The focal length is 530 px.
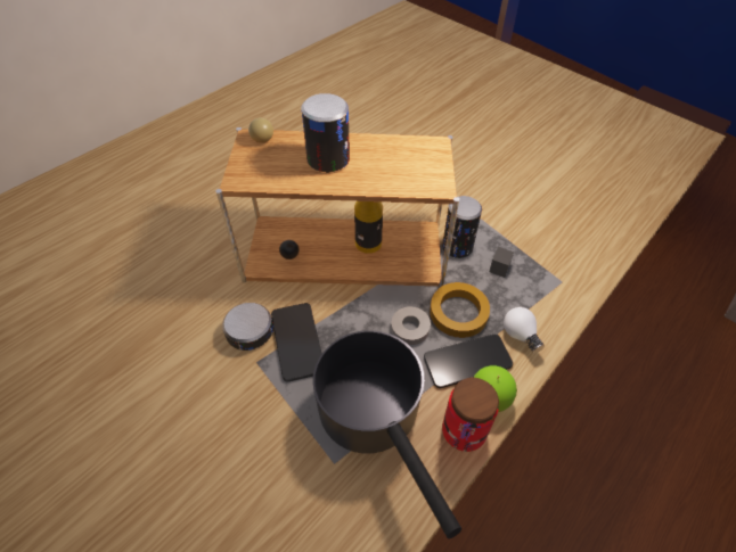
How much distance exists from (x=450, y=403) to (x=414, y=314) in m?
0.232

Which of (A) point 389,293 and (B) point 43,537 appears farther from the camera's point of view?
(A) point 389,293

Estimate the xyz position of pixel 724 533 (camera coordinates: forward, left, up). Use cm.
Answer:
(159.4, -109.9, -79.6)

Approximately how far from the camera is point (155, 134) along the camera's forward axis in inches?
52.95

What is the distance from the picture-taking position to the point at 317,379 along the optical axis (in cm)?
84.4

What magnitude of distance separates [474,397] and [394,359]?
0.179 metres

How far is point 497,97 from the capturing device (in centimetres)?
147.1

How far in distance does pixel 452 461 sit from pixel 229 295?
51.3cm

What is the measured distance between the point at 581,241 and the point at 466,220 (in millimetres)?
305

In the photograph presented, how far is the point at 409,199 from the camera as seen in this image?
86.9cm

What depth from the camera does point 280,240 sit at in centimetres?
110.7

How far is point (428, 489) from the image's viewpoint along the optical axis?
69.5cm

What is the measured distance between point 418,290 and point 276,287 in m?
0.278

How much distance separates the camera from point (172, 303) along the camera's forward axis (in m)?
1.024

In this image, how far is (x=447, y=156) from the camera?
3.060 feet

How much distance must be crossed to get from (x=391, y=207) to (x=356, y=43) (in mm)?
738

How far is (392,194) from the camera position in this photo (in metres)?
0.870

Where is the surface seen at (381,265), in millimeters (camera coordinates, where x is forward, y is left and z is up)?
(1066, -27, 21)

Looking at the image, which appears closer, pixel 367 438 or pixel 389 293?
pixel 367 438

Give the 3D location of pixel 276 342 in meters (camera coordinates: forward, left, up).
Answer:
(0.962, 0.162, -0.117)
